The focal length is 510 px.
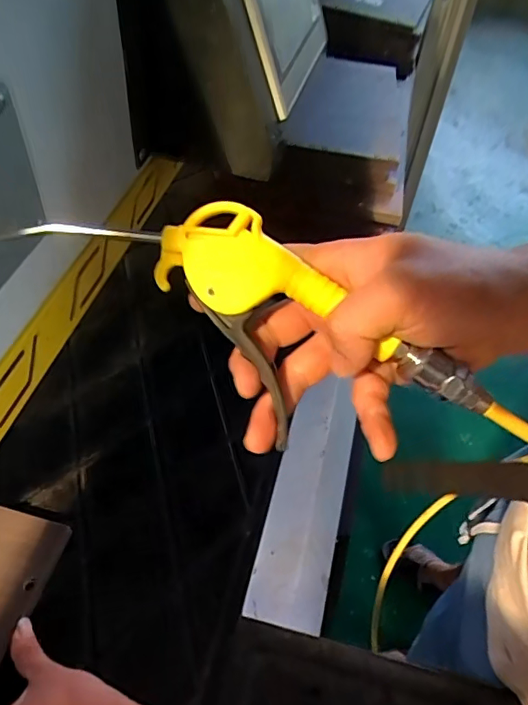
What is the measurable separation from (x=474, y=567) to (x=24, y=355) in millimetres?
565

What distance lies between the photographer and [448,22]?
5.534 ft

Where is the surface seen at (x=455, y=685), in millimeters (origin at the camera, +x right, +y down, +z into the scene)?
(181, 314, 473)

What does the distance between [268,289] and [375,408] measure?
8.2 centimetres

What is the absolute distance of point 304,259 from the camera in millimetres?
263

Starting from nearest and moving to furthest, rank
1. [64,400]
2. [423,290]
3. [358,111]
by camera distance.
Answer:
1. [423,290]
2. [64,400]
3. [358,111]

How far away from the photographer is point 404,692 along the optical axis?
1.533ft

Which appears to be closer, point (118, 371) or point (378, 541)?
point (118, 371)

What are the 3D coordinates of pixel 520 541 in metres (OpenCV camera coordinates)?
(0.222, 0.164, 0.440)

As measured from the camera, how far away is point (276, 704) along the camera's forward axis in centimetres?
45.8

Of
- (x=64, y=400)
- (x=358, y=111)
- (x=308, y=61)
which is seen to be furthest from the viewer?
(x=358, y=111)

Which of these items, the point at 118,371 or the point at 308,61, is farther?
the point at 118,371

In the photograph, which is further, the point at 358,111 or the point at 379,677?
the point at 358,111

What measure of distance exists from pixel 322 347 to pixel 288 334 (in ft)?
0.067

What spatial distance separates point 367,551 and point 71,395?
3.515 ft

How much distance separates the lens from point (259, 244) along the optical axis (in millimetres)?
261

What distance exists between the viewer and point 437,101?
1.853m

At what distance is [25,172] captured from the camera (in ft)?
1.024

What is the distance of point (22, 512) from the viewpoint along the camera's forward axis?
52.9 centimetres

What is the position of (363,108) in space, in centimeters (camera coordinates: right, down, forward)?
(18.1, -44.6, 95.3)

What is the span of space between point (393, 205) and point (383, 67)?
387 mm

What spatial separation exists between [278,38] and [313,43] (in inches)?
3.64

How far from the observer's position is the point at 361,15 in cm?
165.4
